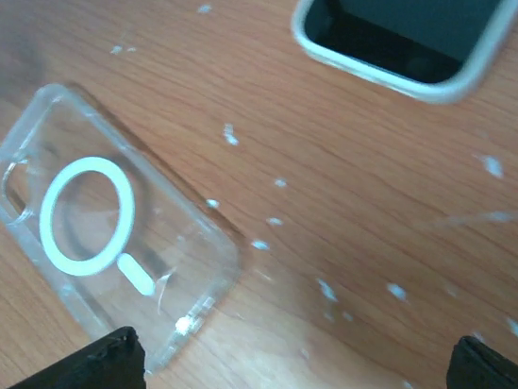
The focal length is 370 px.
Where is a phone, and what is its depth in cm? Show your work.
Position in the image: (427, 47)
Endpoints: (305, 49), (498, 49)
Apparent size = 498 - 305 = 193 px
True size ≈ 7.0 cm
Distance from the camera = focal length · true size / apparent size = 370 · 7.0 / 193 = 13.4 cm
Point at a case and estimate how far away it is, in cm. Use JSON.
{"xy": [127, 253], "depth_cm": 17.5}
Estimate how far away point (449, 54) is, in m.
0.127
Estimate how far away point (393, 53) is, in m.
0.134
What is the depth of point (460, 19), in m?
0.127
